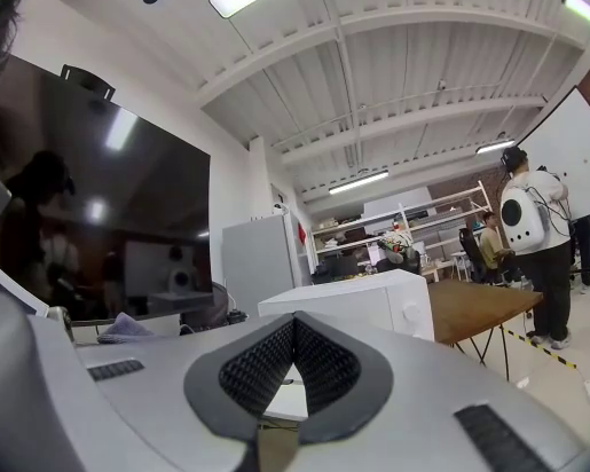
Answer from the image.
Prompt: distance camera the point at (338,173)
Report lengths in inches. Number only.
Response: 136.3

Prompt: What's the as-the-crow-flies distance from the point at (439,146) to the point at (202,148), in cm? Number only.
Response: 433.8

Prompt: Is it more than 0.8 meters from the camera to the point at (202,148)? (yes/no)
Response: yes

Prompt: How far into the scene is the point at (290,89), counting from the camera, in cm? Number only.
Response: 151.5

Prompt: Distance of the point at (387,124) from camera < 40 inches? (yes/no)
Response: no

